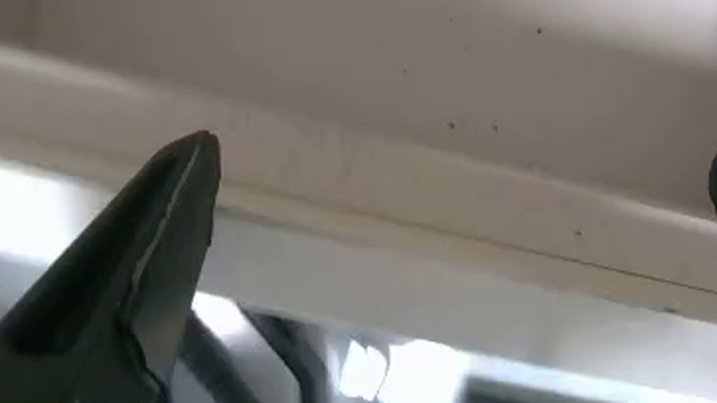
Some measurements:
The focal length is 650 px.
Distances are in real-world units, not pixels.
straight-line distance the spot at pixel 700,58 to the spot at pixel 40,22 = 0.30 m
lens-to-spot at pixel 131,24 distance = 0.29 m
the spot at pixel 700,28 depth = 0.28 m
the spot at pixel 654,32 depth from viewpoint = 0.28 m
distance camera to the spot at pixel 674,28 = 0.28 m
the spot at pixel 700,58 depth (from camera) = 0.28 m
line length the spot at pixel 131,0 to the spot at pixel 674,28 = 0.25 m
lens-to-spot at pixel 131,0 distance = 0.29 m
